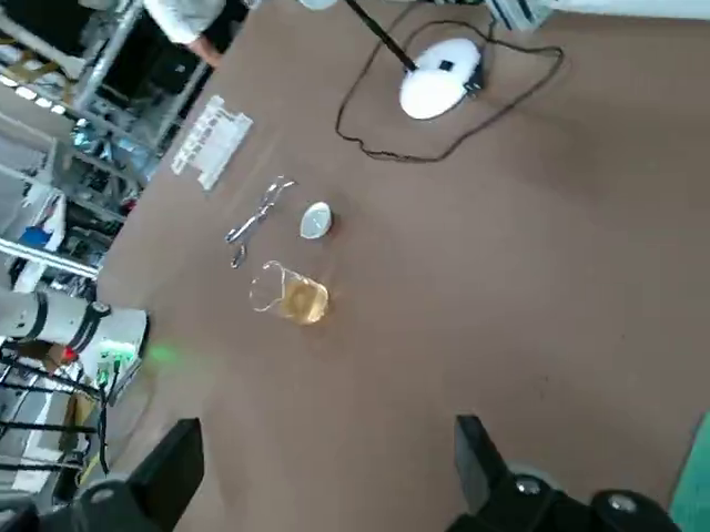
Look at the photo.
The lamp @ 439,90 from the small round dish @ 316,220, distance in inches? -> Roughly 11.1in.
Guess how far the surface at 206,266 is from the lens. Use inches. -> Roughly 39.5in.
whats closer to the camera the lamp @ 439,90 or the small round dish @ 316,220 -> The lamp.
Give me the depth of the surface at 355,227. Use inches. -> Roughly 27.3in.
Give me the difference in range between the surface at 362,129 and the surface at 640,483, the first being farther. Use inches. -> Roughly 17.1in.
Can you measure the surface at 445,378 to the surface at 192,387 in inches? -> Roughly 22.6in.
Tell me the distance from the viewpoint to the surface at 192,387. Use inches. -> Roughly 33.8in.
